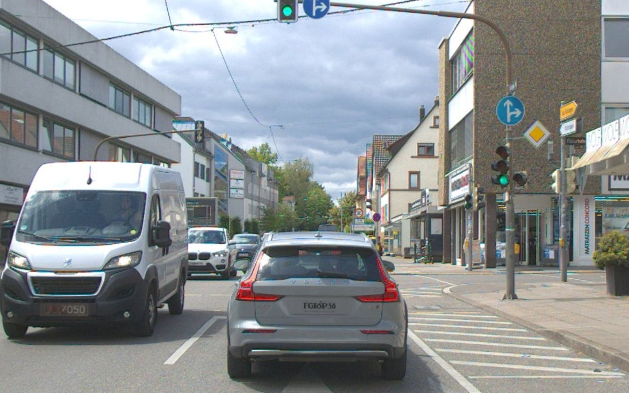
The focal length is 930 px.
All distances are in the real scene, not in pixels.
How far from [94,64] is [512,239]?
2669 centimetres

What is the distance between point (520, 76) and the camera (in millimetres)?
37086

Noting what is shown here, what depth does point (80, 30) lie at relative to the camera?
5100cm

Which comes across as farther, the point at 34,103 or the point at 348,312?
the point at 34,103

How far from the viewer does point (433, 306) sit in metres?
18.9

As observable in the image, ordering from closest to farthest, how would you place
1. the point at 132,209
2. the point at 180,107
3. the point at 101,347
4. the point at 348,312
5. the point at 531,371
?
the point at 348,312, the point at 531,371, the point at 101,347, the point at 132,209, the point at 180,107

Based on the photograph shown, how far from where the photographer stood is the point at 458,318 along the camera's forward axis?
52.9ft

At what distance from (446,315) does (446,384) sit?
24.6 ft

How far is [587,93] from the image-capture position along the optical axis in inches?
1457

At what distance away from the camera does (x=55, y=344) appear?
12.4 meters

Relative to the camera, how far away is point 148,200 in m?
15.1

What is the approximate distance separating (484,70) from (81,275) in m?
26.8

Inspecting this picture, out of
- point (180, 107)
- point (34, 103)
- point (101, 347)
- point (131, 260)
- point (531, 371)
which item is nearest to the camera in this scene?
point (531, 371)

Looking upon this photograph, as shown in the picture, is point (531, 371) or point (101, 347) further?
point (101, 347)

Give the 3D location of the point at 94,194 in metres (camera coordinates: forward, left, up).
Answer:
(13.97, 3.30, 0.02)

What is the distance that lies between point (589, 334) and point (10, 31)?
1472 inches

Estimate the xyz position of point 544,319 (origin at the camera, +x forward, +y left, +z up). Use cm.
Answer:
(1534, -384, -196)

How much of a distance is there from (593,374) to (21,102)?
3749 centimetres

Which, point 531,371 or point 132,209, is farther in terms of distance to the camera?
point 132,209

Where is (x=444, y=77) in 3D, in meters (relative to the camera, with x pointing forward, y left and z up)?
(46.78, -6.58, 5.72)

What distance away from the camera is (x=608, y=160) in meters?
20.0

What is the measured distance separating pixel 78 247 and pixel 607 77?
28942 millimetres

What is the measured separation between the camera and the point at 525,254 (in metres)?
39.1
